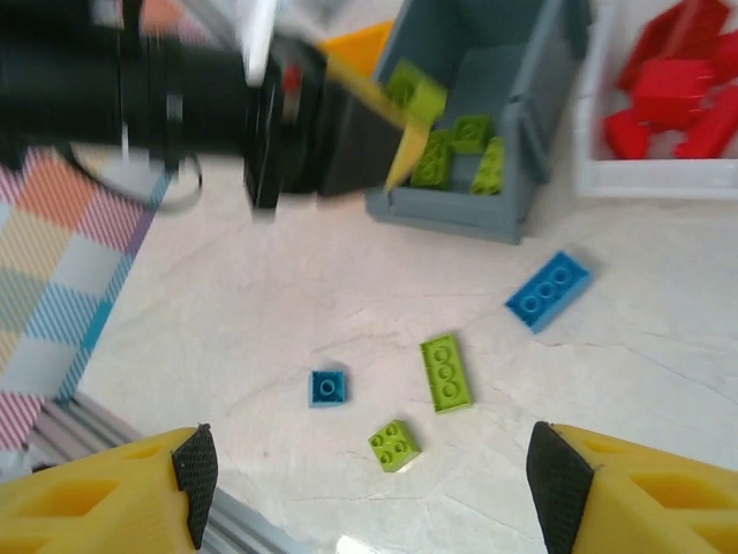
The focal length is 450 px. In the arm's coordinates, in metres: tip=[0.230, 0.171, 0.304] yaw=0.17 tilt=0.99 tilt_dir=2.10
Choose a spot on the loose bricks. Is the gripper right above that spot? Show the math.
Loose bricks: at (446, 372)
Where the gripper would land: (563, 480)
Offset right in the image ≈ -0.078 m
Offset up in the image ≈ 0.088 m
Image right, in the arm's axes = (cos(yaw), sin(yaw)) = (cos(0.17), sin(0.17)) = (0.986, 0.169)
Image up, in the arm's axes = (-sin(yaw), cos(yaw)) = (-0.169, 0.986)
Move = offset right × image right + offset up × image up = -0.078 × (0.986, 0.169) + 0.088 × (-0.169, 0.986) = (-0.092, 0.074) m
New position = tip + move = (0.230, 0.171) + (-0.092, 0.074) = (0.138, 0.245) m
Length of the move = √((-0.092)² + 0.074²) = 0.118 m
Lined up (within 0.02 m)? 0.118 ≥ 0.02, so no
